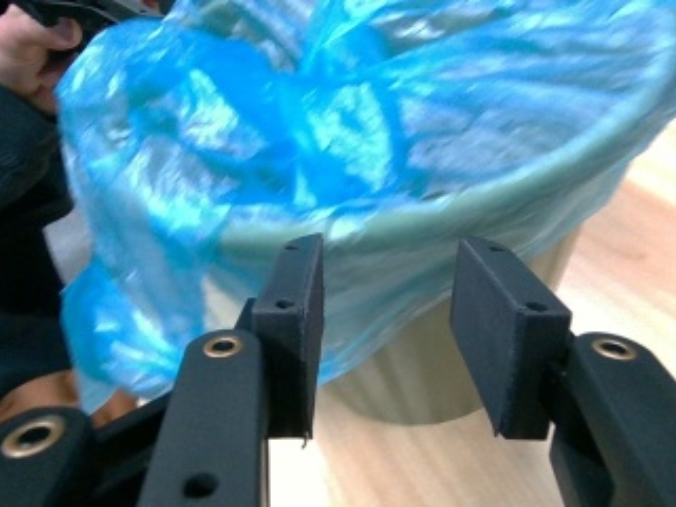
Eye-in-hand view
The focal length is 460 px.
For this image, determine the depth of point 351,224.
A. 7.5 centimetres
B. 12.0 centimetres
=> B. 12.0 centimetres
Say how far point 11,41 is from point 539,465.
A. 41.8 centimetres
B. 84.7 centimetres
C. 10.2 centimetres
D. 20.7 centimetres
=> A. 41.8 centimetres
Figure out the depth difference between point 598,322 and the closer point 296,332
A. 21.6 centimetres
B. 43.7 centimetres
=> A. 21.6 centimetres
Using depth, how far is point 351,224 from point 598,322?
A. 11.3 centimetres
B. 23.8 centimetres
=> B. 23.8 centimetres
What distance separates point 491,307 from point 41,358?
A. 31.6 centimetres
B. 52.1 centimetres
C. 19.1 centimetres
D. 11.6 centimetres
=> B. 52.1 centimetres
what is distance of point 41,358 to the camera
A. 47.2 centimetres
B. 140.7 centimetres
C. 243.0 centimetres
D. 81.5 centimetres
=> A. 47.2 centimetres
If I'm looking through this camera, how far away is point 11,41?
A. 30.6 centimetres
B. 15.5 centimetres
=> A. 30.6 centimetres
